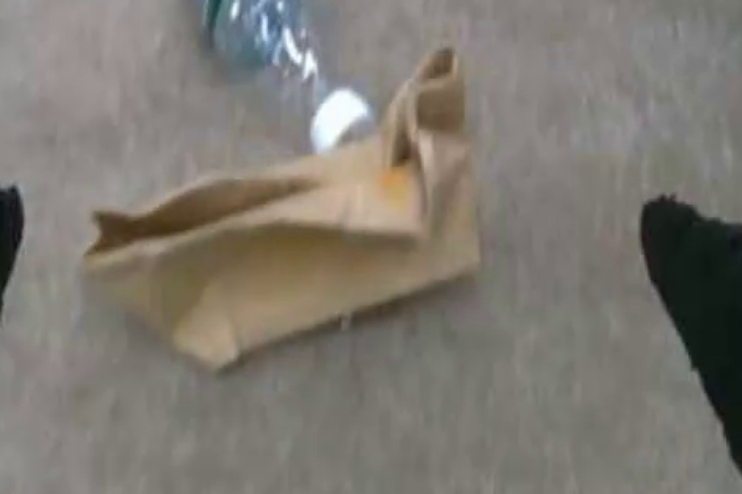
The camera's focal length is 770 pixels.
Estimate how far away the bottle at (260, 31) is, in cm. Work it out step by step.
Actual size ≈ 5.1 cm
Edge pixels: (220, 56), (304, 6)
Apparent size = √((304 - 220)² + (56 - 6)²) = 98 px
Depth = focal length · actual size / apparent size = 770 · 5.1 / 98 = 40.1 cm
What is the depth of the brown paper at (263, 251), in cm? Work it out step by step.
Actual size ≈ 15.5 cm
Edge pixels: (135, 312), (468, 155)
Apparent size = √((468 - 135)² + (312 - 155)²) = 368 px
Depth = focal length · actual size / apparent size = 770 · 15.5 / 368 = 32.4 cm
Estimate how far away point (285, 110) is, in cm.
43.9
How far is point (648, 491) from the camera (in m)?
0.311
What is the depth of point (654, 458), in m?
0.317
